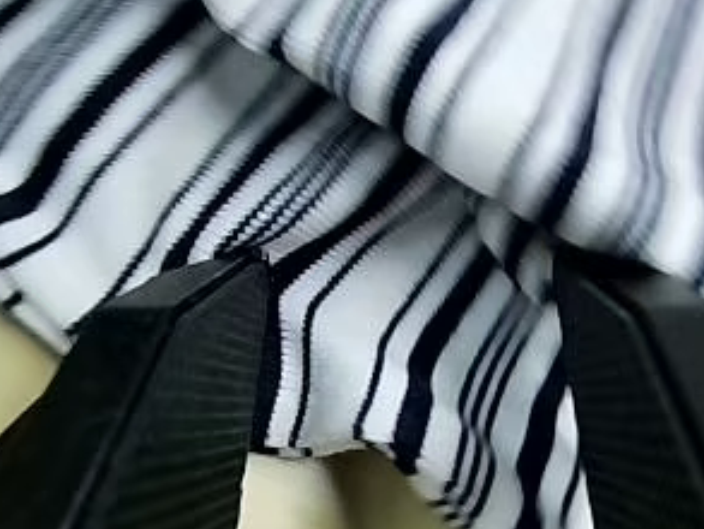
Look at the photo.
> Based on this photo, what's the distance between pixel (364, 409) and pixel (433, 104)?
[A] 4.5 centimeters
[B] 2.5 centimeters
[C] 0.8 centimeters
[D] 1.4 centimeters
[A]
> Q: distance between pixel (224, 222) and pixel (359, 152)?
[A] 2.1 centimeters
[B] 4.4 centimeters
[A]
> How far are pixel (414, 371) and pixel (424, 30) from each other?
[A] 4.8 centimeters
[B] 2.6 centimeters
[A]
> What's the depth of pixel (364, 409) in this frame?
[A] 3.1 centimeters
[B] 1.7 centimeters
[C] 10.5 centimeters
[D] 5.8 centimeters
[C]
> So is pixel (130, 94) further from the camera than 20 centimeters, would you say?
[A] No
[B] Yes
[A]
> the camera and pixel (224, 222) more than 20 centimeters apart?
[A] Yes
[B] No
[B]
